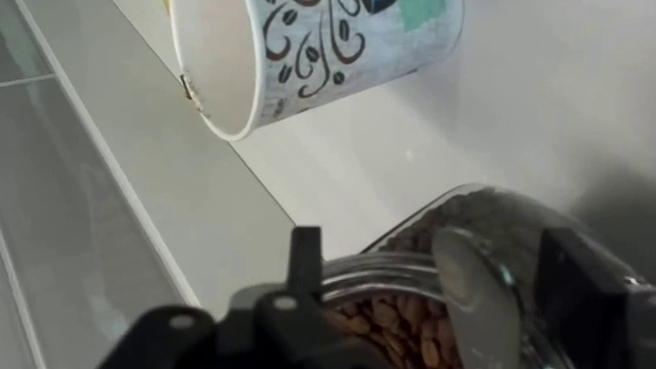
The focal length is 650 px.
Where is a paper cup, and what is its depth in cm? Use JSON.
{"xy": [313, 15], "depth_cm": 24.7}
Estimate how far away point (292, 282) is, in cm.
13.4
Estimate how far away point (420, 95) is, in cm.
33.8
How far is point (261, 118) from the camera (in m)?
0.258
